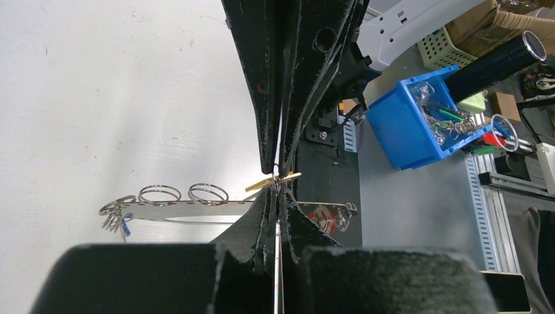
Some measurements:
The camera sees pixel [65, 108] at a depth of 14.4 in.
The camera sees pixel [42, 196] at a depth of 12.8 in.
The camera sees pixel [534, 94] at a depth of 117.2 in.
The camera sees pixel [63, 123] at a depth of 14.1 in.
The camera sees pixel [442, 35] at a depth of 26.9 in.
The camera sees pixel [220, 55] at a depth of 19.2 in.
